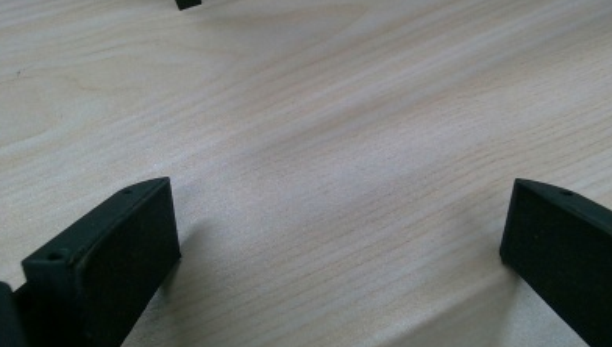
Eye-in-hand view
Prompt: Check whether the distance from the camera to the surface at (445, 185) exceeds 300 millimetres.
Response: No.

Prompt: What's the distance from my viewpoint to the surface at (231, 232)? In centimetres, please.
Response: 12.6 centimetres.

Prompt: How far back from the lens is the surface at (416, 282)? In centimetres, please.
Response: 11.7 centimetres.

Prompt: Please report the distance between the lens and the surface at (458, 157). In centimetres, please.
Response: 13.9 centimetres.

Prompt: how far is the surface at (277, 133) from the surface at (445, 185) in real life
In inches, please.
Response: 2.8 inches.

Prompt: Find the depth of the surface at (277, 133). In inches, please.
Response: 5.7 inches.

